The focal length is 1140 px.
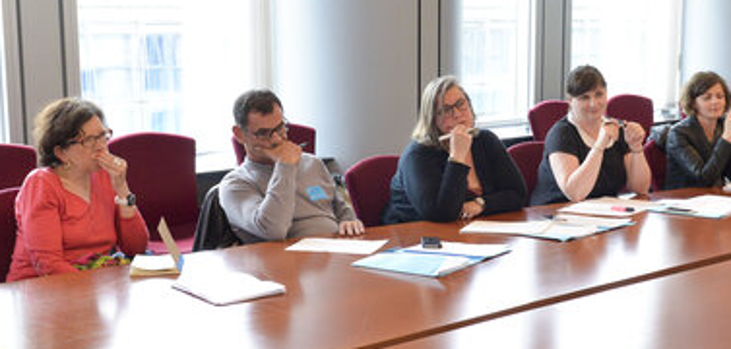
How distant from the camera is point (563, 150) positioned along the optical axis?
505 centimetres

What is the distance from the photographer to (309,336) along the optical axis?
2.83 m

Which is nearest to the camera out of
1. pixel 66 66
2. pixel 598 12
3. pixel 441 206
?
pixel 441 206

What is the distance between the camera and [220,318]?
119 inches

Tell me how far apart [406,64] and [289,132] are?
2.97ft

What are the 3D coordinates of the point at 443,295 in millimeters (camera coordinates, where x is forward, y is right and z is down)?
(3200, 218, 342)

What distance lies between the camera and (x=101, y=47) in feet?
19.1

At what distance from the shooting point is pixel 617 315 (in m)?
2.97

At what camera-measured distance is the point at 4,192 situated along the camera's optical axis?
13.4 feet

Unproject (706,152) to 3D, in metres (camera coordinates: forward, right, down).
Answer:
(5.51, 1.69, -0.11)

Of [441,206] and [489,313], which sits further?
[441,206]

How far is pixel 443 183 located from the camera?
4414 millimetres

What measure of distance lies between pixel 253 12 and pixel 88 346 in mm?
3711

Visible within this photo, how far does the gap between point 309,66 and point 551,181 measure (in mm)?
1664

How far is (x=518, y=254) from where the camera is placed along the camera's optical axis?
374cm

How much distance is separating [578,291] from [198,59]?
11.5 feet

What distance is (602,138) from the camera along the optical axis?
4908mm

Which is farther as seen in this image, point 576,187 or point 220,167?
point 220,167

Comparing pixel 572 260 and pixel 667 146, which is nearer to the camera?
pixel 572 260

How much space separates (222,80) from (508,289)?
11.1ft

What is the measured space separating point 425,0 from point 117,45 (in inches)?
66.0

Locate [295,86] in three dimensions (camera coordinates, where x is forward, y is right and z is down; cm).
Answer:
(623, -37, -47)

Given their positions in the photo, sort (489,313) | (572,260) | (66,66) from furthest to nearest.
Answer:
(66,66) > (572,260) > (489,313)
